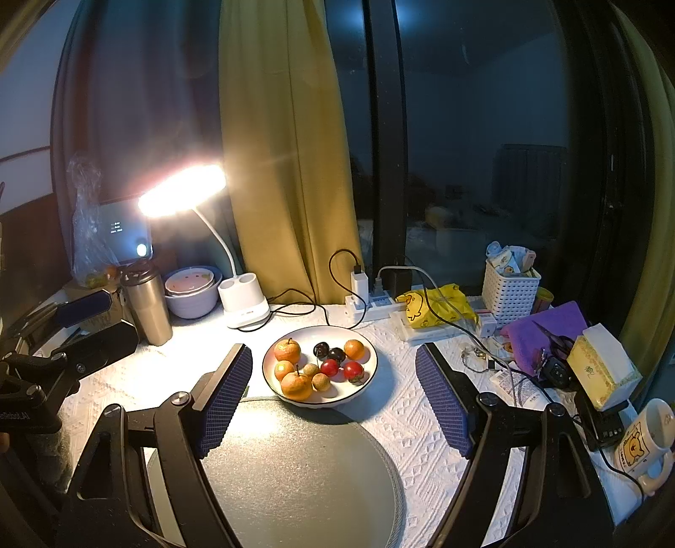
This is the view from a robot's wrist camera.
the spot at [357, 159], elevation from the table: 31.2 cm
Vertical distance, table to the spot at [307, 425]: 0.0 cm
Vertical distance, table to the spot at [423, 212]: 19.6 cm
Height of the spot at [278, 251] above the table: 13.3 cm
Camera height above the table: 30.2 cm
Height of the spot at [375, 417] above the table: 0.0 cm
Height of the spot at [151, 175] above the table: 33.9 cm
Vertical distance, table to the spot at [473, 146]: 36.1 cm
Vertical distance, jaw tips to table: 21.5 cm
